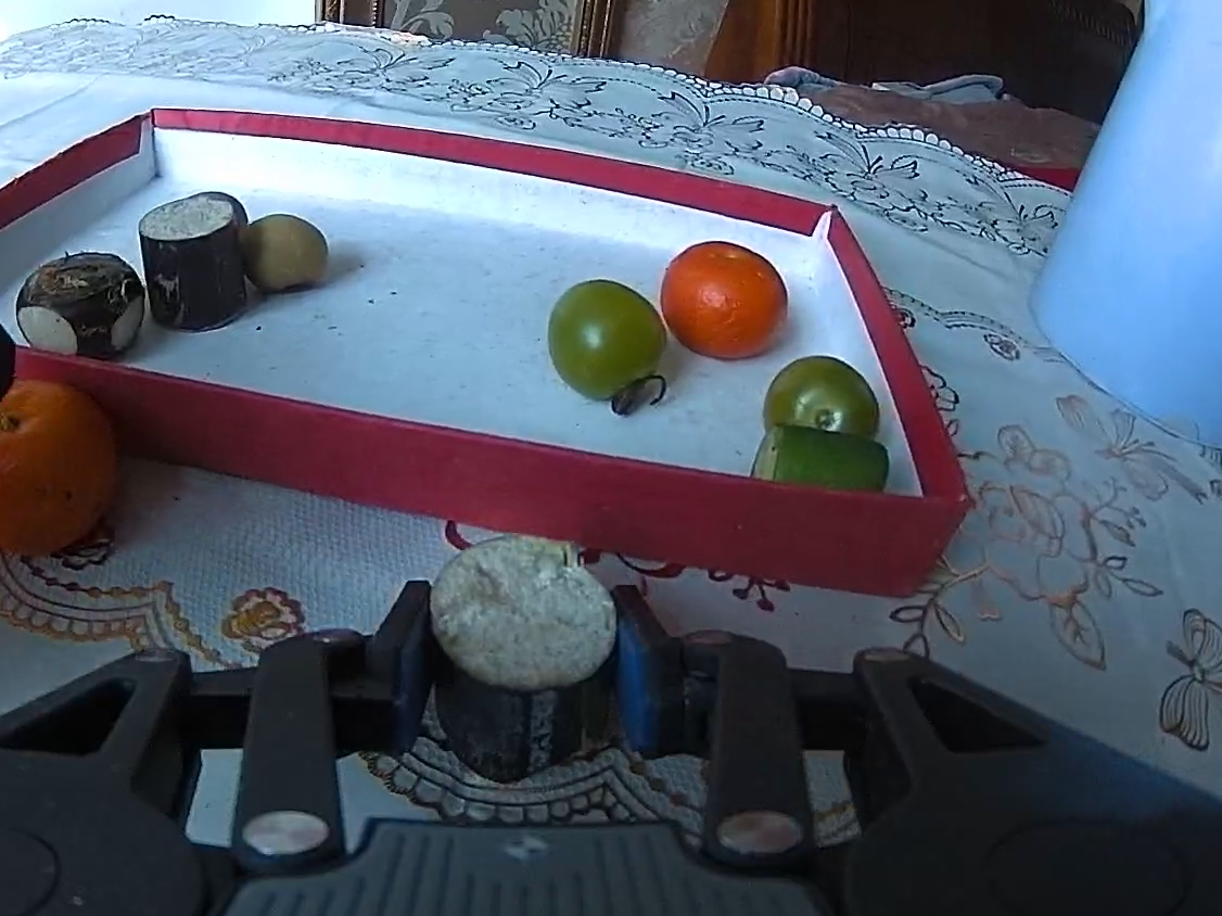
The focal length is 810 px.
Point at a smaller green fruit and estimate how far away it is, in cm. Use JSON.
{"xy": [823, 395], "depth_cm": 20.9}
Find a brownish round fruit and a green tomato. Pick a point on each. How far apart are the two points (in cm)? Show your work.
Brownish round fruit: at (285, 252), depth ≈ 26.4 cm
Green tomato: at (608, 339), depth ≈ 22.3 cm
Offset across the image ≈ 10.9 cm
Depth offset = 26.4 - 22.3 = 4.1 cm
Straight-line distance = sqrt(offset across the image^2 + depth offset^2) = sqrt(10.9^2 + 4.1^2) = 11.6 cm
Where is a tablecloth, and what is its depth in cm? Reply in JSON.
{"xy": [1091, 585], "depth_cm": 19.8}
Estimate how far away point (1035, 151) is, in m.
1.157
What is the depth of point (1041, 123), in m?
1.267
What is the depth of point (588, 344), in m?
0.224
